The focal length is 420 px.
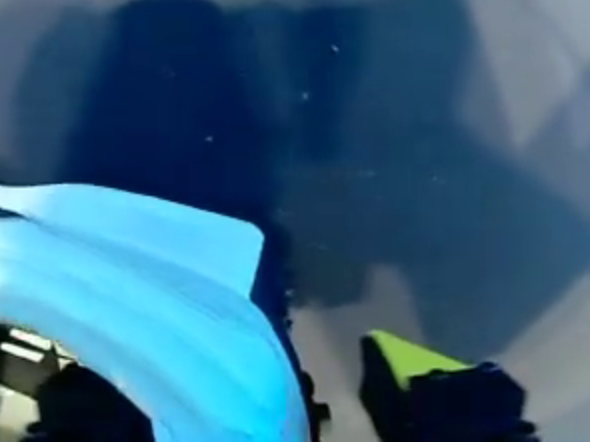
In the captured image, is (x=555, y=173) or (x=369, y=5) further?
(x=555, y=173)

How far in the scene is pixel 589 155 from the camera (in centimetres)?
17.0

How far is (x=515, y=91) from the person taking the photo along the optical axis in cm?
15.5

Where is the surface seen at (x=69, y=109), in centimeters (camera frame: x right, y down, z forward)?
(-7.9, -3.8, 12.9)

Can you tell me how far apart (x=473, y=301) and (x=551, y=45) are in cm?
12.0

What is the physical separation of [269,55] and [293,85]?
1.3 centimetres

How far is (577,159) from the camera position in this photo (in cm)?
16.9

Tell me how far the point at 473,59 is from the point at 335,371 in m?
0.140

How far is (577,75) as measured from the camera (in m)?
0.158

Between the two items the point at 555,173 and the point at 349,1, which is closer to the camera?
the point at 349,1

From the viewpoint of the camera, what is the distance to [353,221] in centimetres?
15.6

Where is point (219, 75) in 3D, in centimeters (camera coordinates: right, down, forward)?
(-2.6, -4.9, 13.5)

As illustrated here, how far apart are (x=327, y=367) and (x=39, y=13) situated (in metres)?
0.179

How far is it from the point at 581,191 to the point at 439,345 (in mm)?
102

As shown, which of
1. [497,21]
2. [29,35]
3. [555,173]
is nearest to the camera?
[29,35]

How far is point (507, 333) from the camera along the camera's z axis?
7.28 inches

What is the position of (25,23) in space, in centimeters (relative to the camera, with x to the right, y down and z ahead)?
(-9.8, -6.9, 11.8)

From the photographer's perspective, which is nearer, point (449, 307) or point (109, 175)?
point (109, 175)

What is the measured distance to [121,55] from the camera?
0.128m

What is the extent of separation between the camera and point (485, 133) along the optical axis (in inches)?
6.17

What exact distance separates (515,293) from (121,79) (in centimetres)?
19.0

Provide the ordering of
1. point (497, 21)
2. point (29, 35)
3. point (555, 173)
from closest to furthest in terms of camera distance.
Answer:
point (29, 35)
point (497, 21)
point (555, 173)

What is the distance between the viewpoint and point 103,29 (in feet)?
0.408
